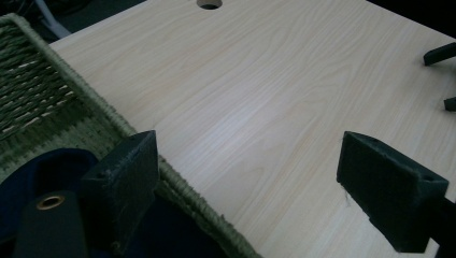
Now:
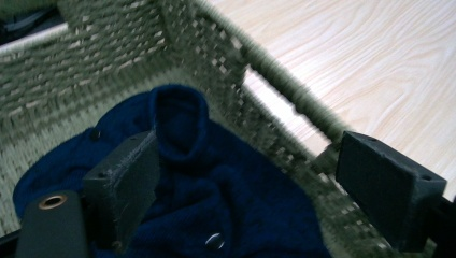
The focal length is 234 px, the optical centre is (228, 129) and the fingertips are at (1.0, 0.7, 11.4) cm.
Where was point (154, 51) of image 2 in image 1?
[64, 103]
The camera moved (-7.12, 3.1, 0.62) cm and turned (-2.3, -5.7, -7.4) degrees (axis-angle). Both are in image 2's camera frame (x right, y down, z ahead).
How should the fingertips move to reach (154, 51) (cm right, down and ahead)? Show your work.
Same point in image 1: (64, 103)
Lens distortion: small
Without the rotation = (64, 103) rotated by (2.3, 5.7, 7.4) degrees = (100, 77)
Shift in x = 100 - 154 = -54 px
Pixels from centre = 100 - 228 = -128 px
Depth = (focal length * move right - pixels from centre * move ahead) / shift = (234 * (-7.12) - (-128) * 0.62) / (-54) = (-1666.08 - (-79.36)) / (-54) = -1586.72 / (-54) = 29.4 cm
Right of the camera = (x - centre x) * depth / focal length = (154 - 228) * 29.4 / 234 = -9.3 cm
Down from the camera = (y - centre y) * depth / focal length = (51 - 129) * 29.4 / 234 = -9.8 cm
From the fingertips = (right, down, depth) - fingertips = (-9.3, -9.8, 29.4) - (1.0, 0.7, 11.4) = (-10.3, -10.5, 18.0) cm
Between the fingers? no
